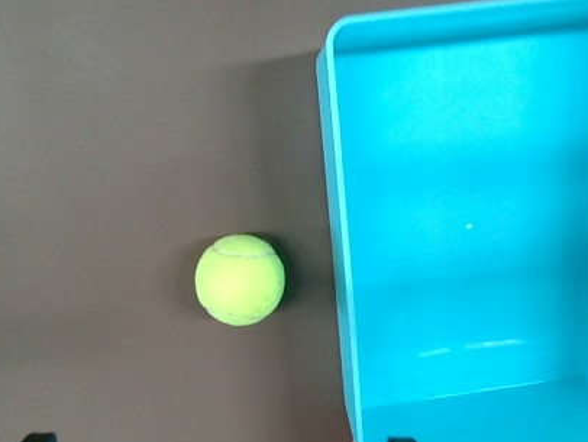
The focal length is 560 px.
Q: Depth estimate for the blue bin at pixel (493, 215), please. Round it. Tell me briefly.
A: Estimated at 46cm.
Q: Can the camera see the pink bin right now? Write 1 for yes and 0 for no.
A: 0
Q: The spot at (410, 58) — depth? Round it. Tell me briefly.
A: It's 42cm away.
